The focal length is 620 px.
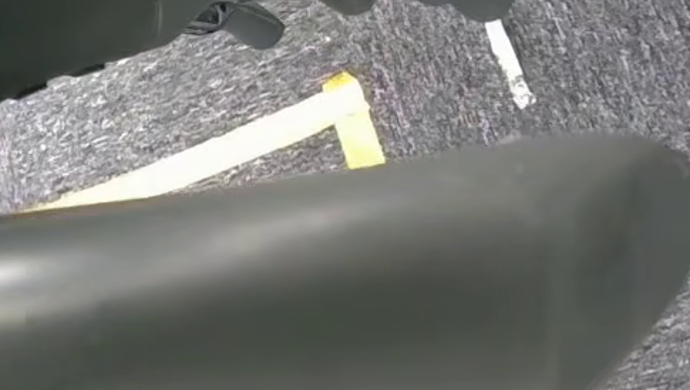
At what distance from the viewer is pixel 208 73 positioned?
2.117 ft

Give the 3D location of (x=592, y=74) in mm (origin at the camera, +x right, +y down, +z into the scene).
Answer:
(231, -112, 558)

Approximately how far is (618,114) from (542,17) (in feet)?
0.379

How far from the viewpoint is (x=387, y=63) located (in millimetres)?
604

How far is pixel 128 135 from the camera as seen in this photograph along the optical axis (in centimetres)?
66.2

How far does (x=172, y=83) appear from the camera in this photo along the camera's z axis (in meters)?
0.653

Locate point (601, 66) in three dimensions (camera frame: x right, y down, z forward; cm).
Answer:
(23.8, -12.0, 55.7)

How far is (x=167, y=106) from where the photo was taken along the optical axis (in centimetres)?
65.4

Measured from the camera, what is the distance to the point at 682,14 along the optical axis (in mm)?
539

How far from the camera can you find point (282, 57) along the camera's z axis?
2.062ft

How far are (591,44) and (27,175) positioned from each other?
23.92 inches

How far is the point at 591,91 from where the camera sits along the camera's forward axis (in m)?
0.558

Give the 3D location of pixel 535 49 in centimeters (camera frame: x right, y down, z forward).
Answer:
(18.2, -13.9, 57.2)

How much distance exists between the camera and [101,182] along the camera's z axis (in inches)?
26.11
